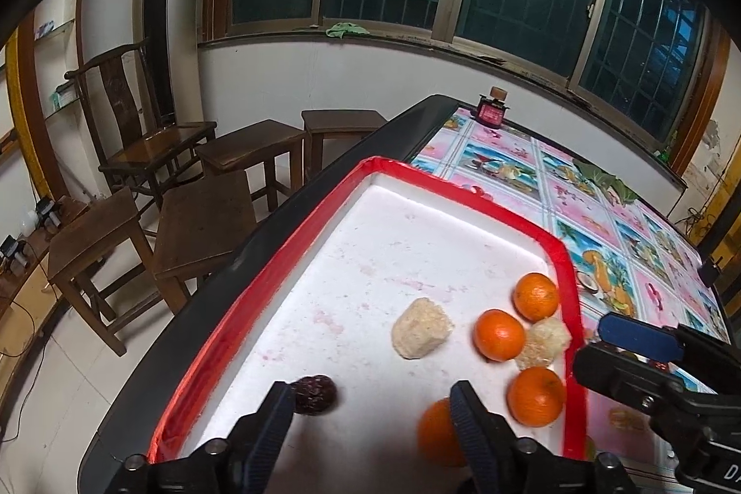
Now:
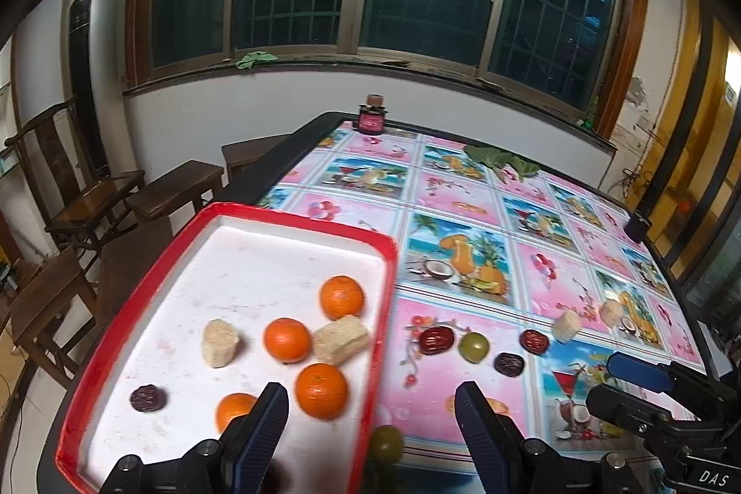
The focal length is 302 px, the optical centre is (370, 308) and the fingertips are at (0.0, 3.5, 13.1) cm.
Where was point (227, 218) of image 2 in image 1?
[386, 177]
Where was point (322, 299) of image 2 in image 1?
[522, 295]
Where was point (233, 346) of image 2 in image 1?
[445, 335]
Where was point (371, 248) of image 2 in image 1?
[541, 248]
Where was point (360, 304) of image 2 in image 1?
[555, 307]
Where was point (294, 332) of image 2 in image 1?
[515, 328]
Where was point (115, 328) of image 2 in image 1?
[255, 286]
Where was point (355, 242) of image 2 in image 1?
[527, 237]
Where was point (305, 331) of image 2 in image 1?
[520, 328]
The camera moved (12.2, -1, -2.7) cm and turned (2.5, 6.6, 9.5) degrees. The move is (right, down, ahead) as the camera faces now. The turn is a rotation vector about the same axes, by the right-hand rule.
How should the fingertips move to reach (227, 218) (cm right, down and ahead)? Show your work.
In image 1: (386, 177)
Lens distortion: too large to triangulate
Depth by eye: about 29.5 cm
Right of the camera: about -15.7 cm
Down from the camera: about -9.9 cm
Offset = (right, down, depth) - fingertips = (-15.7, -9.9, 29.5) - (0.0, 3.5, 13.1) = (-15.7, -13.4, 16.4) cm
Would the fingertips close on that exact spot? no
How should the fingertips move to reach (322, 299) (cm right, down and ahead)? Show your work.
In image 1: (522, 295)
Lens distortion: too large to triangulate
Depth by eye: about 23.1 cm
Right of the camera = (x - centre x) * depth / focal length = (322 - 370) * 23.1 / 302 = -3.7 cm
Down from the camera = (y - centre y) * depth / focal length = (299 - 308) * 23.1 / 302 = -0.7 cm
Offset = (right, down, depth) - fingertips = (-3.7, -0.7, 23.1) - (0.0, 3.5, 13.1) = (-3.7, -4.2, 10.0) cm
Would the fingertips close on that exact spot? no
